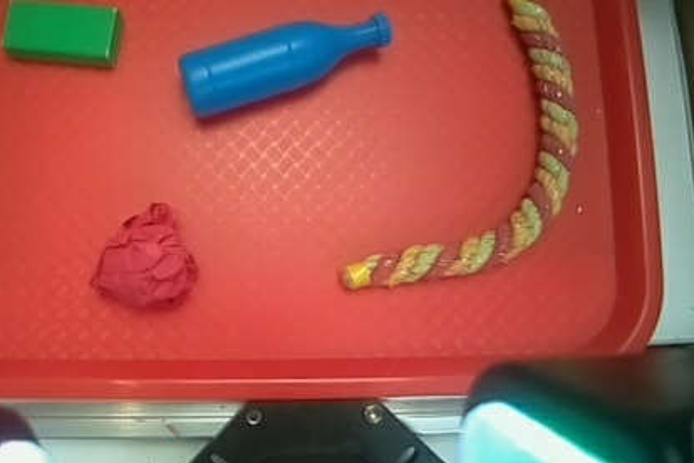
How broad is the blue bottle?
3.1 cm
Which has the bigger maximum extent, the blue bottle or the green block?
The blue bottle
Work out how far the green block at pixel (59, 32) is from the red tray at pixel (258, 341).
19.0 cm
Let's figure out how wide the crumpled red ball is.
4.7 cm
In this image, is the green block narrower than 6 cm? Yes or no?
Yes
